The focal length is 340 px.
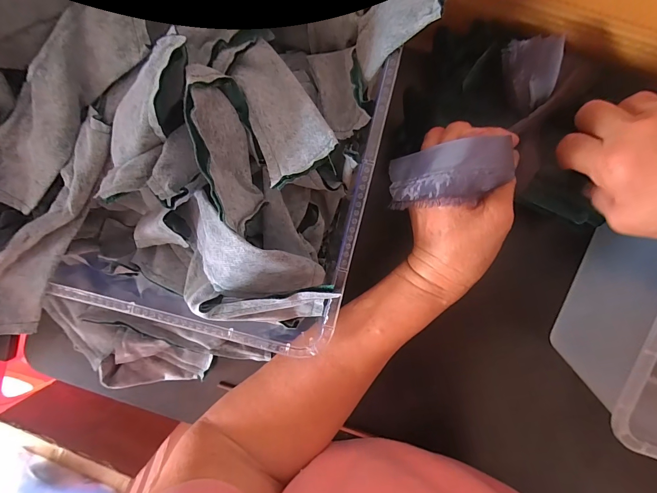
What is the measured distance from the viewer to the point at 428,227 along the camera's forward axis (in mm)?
248

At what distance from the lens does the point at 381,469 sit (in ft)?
0.82

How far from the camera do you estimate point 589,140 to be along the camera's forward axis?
242mm

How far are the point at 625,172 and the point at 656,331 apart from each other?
0.12 meters

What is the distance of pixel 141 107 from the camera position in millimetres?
211

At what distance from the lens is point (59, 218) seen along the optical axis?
0.832ft

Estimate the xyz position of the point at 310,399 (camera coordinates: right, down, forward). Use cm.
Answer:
(-1.4, 11.5, 25.6)

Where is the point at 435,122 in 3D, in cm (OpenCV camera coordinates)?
(9.5, -11.0, 30.0)

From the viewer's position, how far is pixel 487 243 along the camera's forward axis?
0.23 meters

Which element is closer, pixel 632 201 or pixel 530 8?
pixel 632 201

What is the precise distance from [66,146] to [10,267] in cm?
10.4

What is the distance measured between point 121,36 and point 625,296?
0.45m

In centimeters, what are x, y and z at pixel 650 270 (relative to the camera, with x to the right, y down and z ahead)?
(27.2, 2.0, 28.6)

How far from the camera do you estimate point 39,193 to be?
0.26 m

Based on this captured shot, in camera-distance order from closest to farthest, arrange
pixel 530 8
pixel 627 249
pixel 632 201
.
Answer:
pixel 632 201
pixel 530 8
pixel 627 249

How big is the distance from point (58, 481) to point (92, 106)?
2.849 feet

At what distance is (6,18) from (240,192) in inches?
7.14

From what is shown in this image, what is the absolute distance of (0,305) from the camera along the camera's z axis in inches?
10.09

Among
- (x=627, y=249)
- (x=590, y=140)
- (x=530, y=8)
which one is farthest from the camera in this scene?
(x=627, y=249)

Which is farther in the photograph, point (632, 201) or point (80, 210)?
point (80, 210)

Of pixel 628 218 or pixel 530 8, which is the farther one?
pixel 530 8

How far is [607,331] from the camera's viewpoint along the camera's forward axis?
30.9 centimetres

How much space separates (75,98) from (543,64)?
1.143 ft
